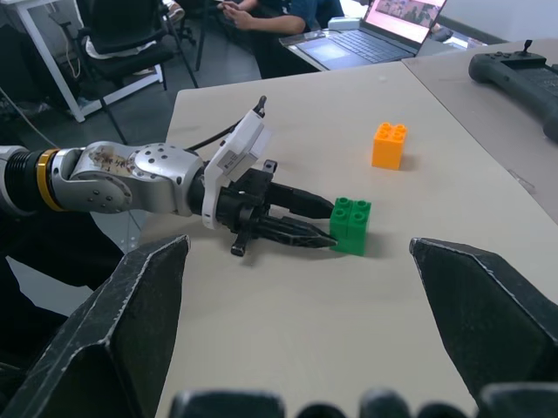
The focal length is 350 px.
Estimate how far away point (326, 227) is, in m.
0.332
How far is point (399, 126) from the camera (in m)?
0.387
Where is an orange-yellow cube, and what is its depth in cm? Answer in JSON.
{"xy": [390, 137], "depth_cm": 38.0}
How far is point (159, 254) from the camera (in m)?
0.081
